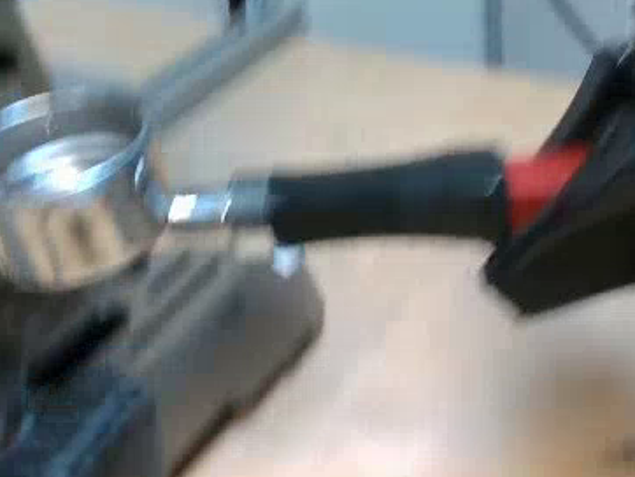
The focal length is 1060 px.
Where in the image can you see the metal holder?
(62, 190)

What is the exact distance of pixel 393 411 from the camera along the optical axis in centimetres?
48.3

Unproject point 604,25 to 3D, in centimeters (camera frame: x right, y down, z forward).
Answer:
(36.3, -27.0, 131.9)

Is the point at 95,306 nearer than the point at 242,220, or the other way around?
the point at 242,220

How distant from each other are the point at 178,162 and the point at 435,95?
0.180 metres

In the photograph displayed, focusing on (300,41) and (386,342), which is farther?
(300,41)

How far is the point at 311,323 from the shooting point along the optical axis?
0.512 meters

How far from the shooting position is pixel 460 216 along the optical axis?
0.303m

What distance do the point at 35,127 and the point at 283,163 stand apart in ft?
1.060

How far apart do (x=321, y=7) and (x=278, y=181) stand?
3.856 ft

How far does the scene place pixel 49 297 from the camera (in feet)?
1.602

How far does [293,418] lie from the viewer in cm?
48.6

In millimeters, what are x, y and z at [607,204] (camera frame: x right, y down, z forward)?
(76, -9, 272)

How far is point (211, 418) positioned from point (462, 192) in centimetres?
20.4

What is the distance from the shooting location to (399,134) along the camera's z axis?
2.246 feet

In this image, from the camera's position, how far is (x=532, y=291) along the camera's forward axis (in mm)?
302

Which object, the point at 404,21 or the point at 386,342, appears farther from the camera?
the point at 404,21

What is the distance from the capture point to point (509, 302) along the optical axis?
30.7 cm
